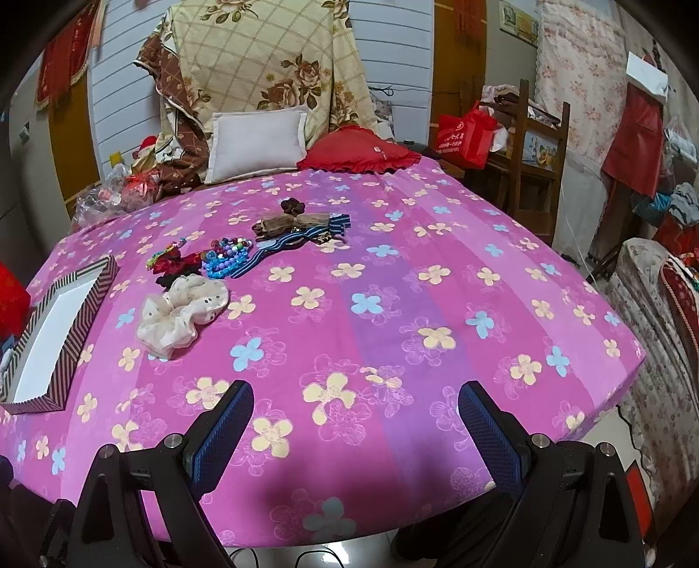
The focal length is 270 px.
What's the difference between how far point (180, 431) is and how far point (290, 500) is from the camera, in inches? Just the number.
1.2
Tell me how far it is between point (173, 348) and point (236, 241). (in inches) Just the number.
9.3
checking depth order, point (326, 449) or point (236, 241) nearer the camera?
point (326, 449)
how far away is point (249, 449) from the camera in this shot
(in inches) Just the number.
7.4
Compute the depth of point (173, 348) in camera coordinates. (in inches) Just the number.
9.7
Depth reading at point (582, 347), in inches? Just the number.
10.1
How far apart, point to point, are point (180, 431) and point (249, 449), in inches? Just the number.
2.9
